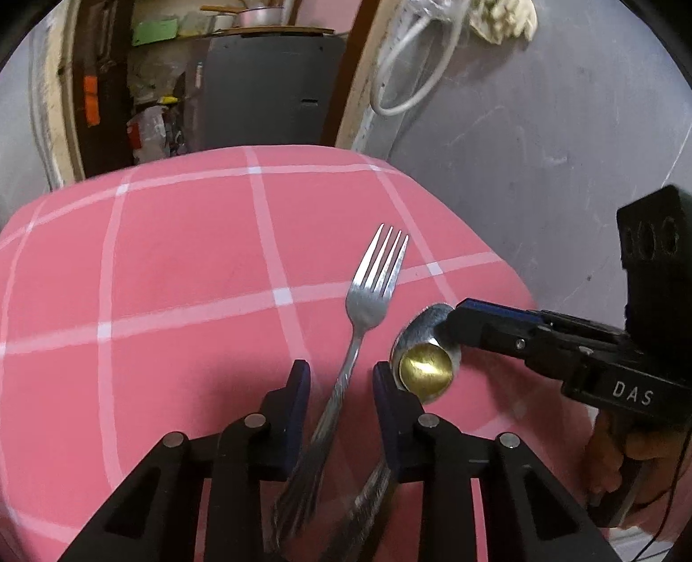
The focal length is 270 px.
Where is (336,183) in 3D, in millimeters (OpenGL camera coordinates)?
(-7, 73, -197)

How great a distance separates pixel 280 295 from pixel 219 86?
877mm

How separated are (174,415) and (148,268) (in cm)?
8.0

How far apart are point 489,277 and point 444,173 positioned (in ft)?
1.640

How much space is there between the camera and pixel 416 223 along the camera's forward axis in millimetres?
196

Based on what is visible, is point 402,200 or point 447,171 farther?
point 447,171

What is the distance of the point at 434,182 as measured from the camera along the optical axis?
62.8 centimetres

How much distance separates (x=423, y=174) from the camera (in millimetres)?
651

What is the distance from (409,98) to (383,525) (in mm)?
752

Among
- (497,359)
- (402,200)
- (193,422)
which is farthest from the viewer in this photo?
(402,200)

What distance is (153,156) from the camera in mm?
1032

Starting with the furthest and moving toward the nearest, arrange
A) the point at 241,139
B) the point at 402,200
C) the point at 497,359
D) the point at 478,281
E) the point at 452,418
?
the point at 241,139, the point at 402,200, the point at 478,281, the point at 497,359, the point at 452,418

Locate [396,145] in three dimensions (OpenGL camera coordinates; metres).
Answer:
(0.141, 0.381, -0.693)

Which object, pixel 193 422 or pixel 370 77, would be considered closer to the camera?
pixel 193 422

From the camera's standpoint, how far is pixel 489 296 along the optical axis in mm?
172

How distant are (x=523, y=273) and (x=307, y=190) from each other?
0.499m

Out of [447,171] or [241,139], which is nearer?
[447,171]

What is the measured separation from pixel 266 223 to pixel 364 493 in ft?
0.497

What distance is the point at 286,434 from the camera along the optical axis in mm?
70

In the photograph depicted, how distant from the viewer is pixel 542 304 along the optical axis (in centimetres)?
45.5

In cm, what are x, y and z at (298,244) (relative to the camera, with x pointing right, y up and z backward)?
(-2.7, 2.2, -15.7)

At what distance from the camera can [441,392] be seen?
0.398ft

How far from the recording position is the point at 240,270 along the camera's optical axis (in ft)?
0.451
